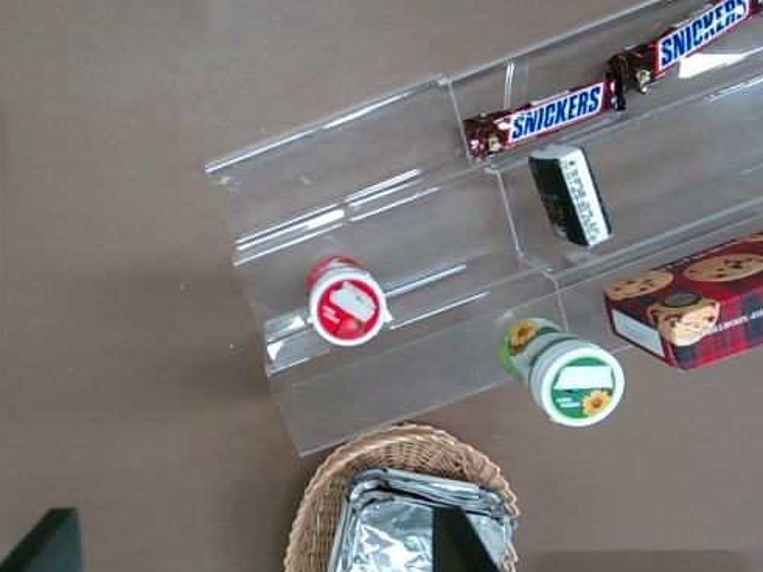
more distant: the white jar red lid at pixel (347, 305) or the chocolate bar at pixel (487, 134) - The chocolate bar
